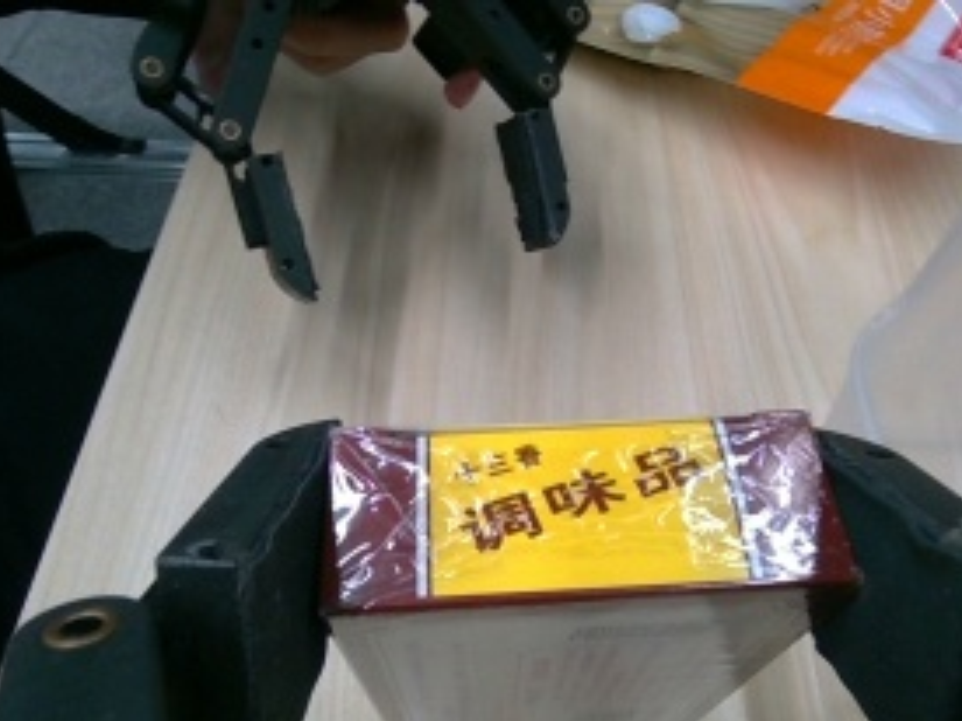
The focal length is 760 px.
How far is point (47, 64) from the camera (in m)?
1.39
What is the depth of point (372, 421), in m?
0.23
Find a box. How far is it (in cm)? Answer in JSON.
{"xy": [578, 572], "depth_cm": 7.7}
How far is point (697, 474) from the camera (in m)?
0.08
